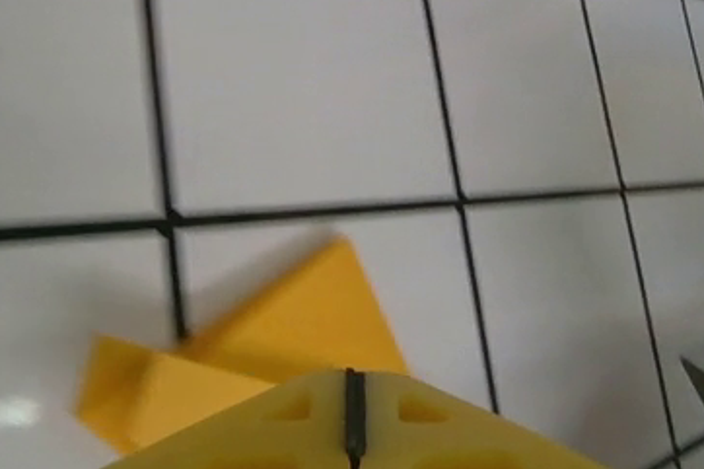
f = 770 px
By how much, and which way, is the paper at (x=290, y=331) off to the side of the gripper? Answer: Should be 0.015 m to the left.
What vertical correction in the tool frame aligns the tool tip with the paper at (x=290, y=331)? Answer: Move the gripper 0.052 m down.
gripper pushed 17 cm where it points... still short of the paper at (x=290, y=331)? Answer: no
